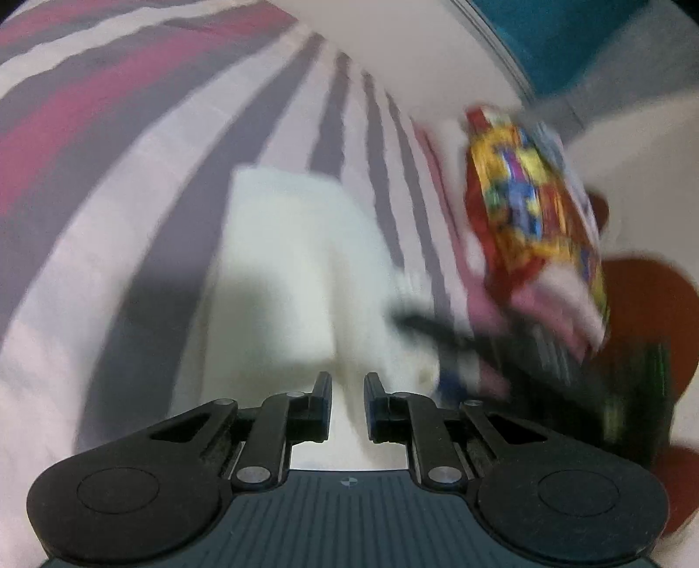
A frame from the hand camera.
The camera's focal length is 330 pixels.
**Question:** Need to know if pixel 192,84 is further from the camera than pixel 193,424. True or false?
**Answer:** True.

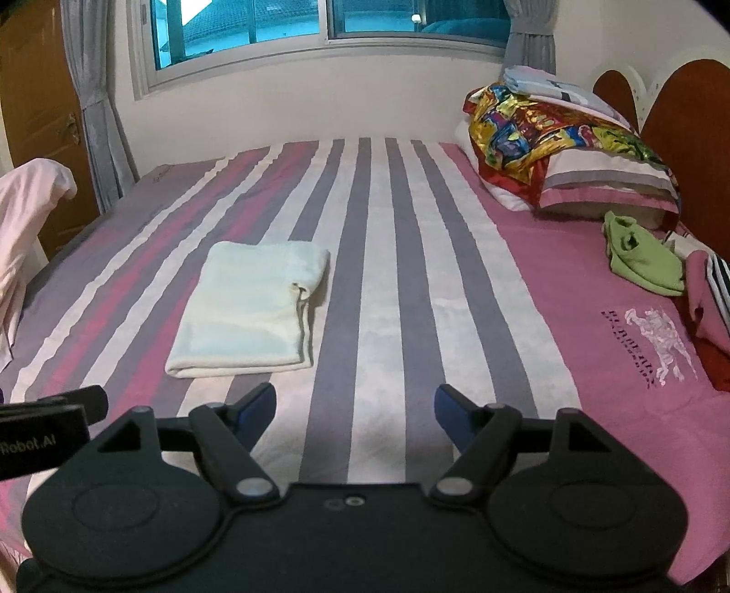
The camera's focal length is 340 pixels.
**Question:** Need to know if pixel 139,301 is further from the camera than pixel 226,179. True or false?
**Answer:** False.

